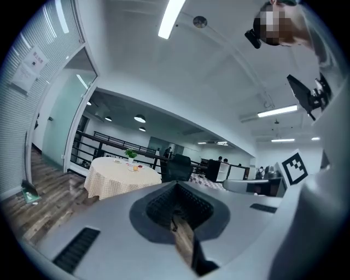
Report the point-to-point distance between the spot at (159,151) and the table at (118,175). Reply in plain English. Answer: A string stretched from the spot at (159,151) to the table at (118,175) would measure 6.46 m.
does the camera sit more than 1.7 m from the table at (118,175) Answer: No
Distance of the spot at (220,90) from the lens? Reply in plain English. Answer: The depth of the spot at (220,90) is 2.57 m.
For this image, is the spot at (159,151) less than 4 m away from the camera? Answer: No
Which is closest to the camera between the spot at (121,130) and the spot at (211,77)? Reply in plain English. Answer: For the spot at (121,130) versus the spot at (211,77), closer to the camera is the spot at (211,77).
